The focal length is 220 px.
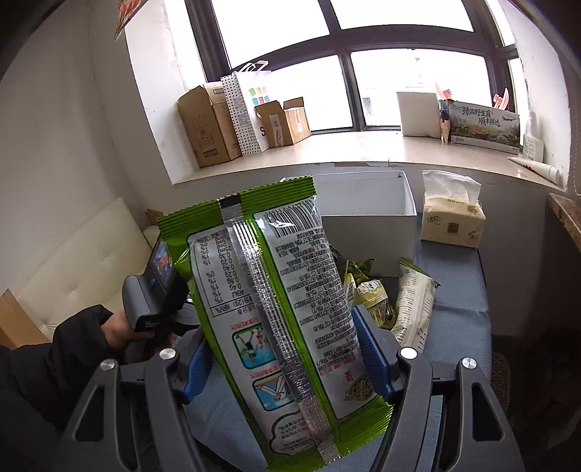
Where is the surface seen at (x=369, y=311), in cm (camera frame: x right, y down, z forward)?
(10.0, 7.2, 24.9)

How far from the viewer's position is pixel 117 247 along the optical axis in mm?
1052

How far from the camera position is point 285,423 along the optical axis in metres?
0.08

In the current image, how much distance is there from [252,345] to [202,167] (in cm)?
114.1

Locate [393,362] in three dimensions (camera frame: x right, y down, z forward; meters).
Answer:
(0.039, 0.040, 0.068)

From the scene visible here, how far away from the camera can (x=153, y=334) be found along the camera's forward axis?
20.2 centimetres

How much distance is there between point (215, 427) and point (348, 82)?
121.1 centimetres

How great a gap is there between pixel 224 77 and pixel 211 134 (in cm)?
27.7

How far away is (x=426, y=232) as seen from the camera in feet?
1.27

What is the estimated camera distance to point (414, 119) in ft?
2.04

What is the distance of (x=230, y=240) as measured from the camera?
9.7 centimetres

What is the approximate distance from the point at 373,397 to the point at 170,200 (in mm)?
1185

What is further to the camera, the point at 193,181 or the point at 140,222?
the point at 140,222

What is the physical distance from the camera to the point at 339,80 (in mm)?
811

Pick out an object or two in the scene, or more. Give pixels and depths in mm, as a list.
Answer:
- polka-dot paper bag (242, 114): 825 mm
- soft tissue pack (452, 218): 336 mm
- stone windowsill (345, 153): 596 mm

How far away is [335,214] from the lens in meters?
0.54

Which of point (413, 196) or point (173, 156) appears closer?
point (413, 196)

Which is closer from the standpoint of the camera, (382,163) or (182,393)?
(182,393)
